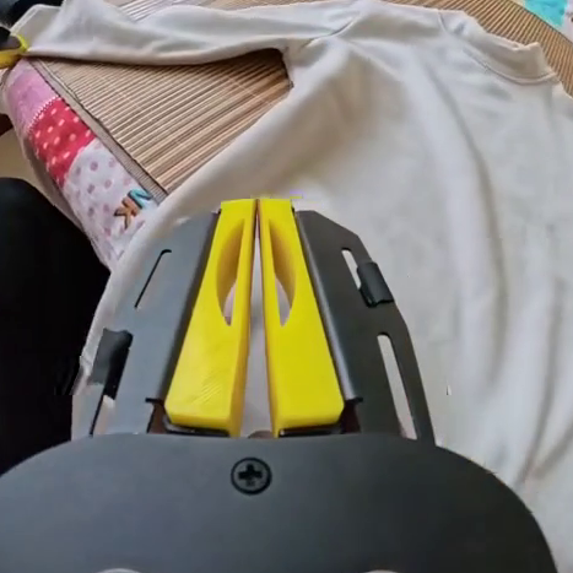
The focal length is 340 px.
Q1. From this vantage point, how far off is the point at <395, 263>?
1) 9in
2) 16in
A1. 1

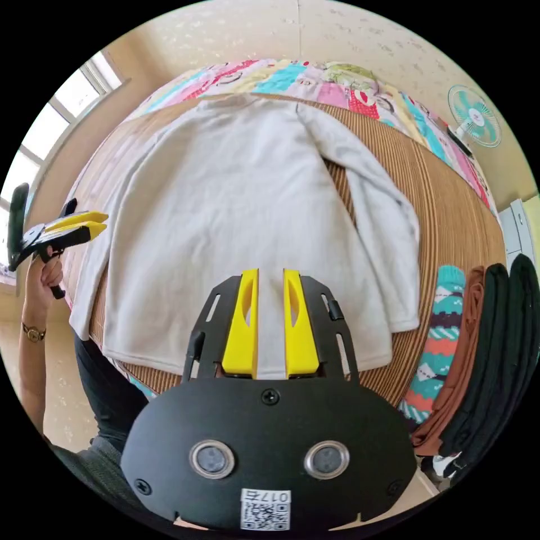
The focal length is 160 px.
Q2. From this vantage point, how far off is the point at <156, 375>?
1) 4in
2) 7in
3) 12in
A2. 2

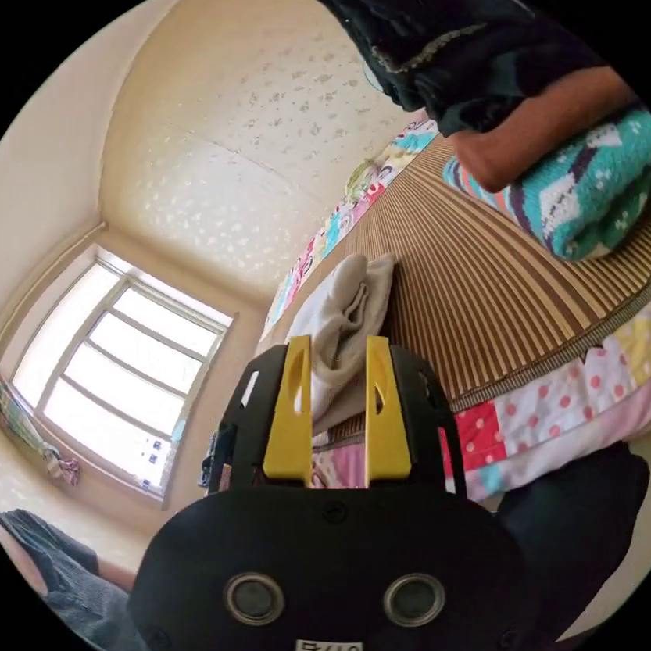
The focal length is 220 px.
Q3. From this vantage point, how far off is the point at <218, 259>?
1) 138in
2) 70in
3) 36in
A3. 2

